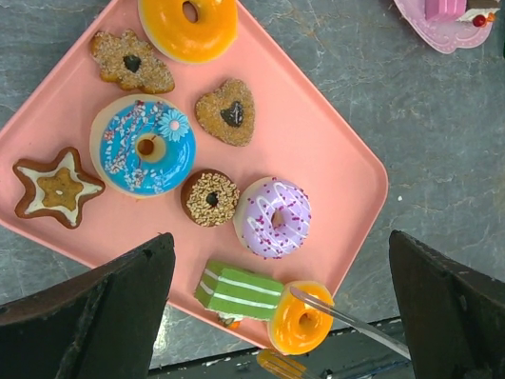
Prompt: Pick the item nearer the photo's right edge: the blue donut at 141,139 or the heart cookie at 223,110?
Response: the heart cookie

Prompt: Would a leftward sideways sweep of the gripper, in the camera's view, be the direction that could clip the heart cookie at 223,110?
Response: yes

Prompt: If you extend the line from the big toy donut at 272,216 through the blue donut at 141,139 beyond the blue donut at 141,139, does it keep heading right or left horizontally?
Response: left

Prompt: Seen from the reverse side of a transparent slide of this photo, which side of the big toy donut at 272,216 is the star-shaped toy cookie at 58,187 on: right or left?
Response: right

